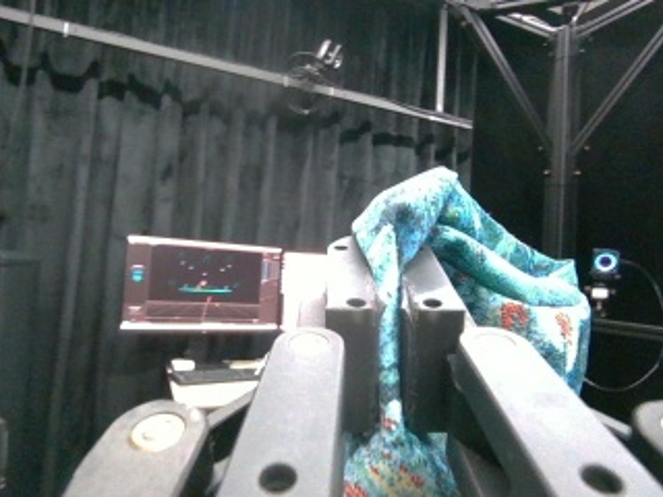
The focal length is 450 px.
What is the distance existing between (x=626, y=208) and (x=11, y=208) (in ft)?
6.899

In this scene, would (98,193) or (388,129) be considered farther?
(388,129)

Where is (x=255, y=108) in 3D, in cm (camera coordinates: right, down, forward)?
(-34.5, -63.9, 205.6)

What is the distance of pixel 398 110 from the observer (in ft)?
7.433

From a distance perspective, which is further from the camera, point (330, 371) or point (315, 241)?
point (315, 241)

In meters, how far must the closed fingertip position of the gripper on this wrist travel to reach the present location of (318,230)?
2.060

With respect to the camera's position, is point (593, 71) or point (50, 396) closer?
point (593, 71)

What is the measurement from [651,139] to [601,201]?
224 mm

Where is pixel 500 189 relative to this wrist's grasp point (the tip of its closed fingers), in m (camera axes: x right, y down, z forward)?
(0.529, -0.196, 1.321)

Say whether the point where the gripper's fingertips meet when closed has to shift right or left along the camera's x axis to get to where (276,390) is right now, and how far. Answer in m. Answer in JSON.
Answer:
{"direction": "left", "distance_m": 0.017}

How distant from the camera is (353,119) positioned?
7.423 ft

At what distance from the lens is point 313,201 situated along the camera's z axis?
2.167 m

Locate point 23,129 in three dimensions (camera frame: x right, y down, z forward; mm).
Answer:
(-1151, -446, 1674)

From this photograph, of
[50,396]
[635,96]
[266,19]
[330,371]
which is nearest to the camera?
[330,371]

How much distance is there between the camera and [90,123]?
1768mm

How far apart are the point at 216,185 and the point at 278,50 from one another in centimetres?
69.8

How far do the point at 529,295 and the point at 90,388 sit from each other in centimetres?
198.4

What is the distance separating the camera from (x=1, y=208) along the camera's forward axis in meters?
1.642

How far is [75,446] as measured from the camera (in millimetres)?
1722

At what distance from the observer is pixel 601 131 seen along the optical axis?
142.9 centimetres

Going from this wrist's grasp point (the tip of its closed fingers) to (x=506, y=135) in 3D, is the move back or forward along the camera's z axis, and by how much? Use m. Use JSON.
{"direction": "forward", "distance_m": 1.339}

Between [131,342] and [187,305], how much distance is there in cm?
34.0

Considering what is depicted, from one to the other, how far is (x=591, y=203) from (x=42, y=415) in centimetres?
209.2

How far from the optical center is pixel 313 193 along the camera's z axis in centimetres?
216.8

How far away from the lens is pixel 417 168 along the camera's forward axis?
2428 millimetres

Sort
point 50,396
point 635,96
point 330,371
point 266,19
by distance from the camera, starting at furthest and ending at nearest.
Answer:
point 266,19
point 50,396
point 635,96
point 330,371

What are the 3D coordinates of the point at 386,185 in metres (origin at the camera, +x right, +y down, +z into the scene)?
(0.285, -0.329, 2.343)
